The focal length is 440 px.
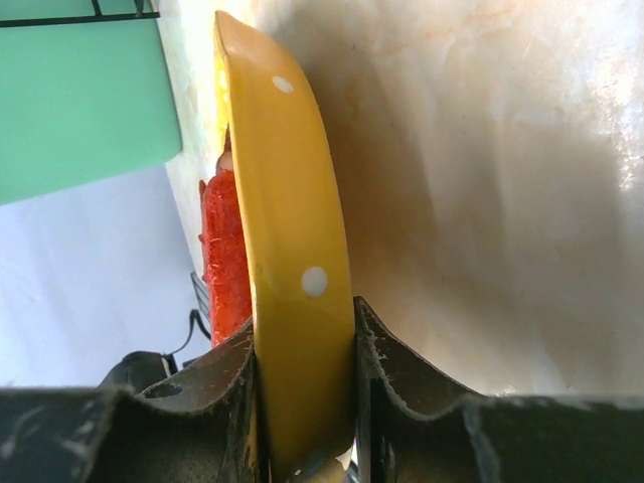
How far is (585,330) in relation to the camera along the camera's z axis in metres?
0.093

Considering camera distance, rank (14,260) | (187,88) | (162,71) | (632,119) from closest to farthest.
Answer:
(632,119) < (187,88) < (162,71) < (14,260)

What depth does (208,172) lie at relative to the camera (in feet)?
1.319

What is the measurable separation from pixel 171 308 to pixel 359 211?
0.670 meters

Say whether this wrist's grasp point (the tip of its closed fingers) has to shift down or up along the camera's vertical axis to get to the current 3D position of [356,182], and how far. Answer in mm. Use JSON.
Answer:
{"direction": "up", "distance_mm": 44}

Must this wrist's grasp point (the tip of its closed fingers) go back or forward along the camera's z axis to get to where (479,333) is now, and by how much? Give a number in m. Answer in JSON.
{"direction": "back", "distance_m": 0.024}

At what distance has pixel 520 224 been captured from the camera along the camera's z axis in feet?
0.330

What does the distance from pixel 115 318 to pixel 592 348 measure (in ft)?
2.490

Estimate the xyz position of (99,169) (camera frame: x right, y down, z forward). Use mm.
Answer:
(-228, -73, 446)

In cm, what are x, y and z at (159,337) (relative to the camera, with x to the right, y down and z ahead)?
(-28.5, 16.9, 76.4)

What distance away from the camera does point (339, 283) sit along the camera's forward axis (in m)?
0.103

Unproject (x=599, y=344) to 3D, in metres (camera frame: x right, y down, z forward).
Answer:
(0.059, 0.022, 0.090)

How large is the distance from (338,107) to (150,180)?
2.044 ft

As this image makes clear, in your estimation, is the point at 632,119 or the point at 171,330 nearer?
the point at 632,119

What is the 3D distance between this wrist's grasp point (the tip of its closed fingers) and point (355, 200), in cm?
4.5

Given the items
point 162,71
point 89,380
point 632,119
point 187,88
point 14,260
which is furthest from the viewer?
point 89,380

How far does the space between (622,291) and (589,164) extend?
2.6 cm

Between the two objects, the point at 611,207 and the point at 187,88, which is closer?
the point at 611,207

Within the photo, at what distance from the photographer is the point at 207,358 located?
0.300 ft

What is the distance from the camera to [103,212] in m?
0.691

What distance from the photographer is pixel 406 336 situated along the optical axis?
164 mm

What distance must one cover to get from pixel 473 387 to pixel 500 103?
86mm

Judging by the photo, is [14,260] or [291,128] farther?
[14,260]

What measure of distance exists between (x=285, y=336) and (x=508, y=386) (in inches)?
2.66

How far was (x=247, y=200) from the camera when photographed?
9.7 cm

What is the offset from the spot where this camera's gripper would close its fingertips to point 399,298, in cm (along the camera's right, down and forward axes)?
(3.0, -0.1, 1.1)

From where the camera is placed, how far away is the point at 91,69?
394mm
